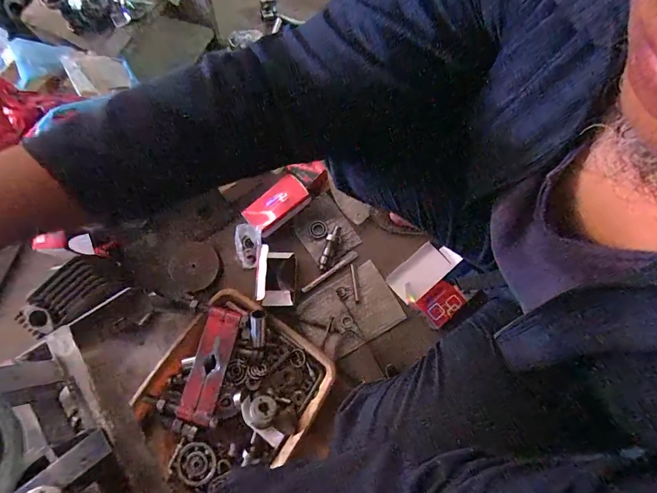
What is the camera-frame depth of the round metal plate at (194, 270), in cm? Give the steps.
Opposite edges: (168, 267), (221, 267)
Actual size parallel to the image plane ≈ 10.5 cm
Size in pixels = 221 − 168 = 53 px
Focal length ≈ 350 px
Distance = focal length × actual size ÷ size in pixels = 350 × 10.5 ÷ 53 = 69.3 cm
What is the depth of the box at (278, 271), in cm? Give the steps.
Opposite edges: (267, 244), (263, 306)
Actual size parallel to the image plane ≈ 11.5 cm
Size in pixels = √((267 − 263)² + (306 − 244)²) = 62 px
Distance = focal length × actual size ÷ size in pixels = 350 × 11.5 ÷ 62 = 64.9 cm
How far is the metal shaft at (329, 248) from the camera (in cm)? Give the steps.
Opposite edges: (336, 225), (322, 271)
Actual size parallel to the image plane ≈ 9.7 cm
Size in pixels = √((336 − 322)² + (271 − 225)²) = 48 px
Distance = focal length × actual size ÷ size in pixels = 350 × 9.7 ÷ 48 = 70.7 cm
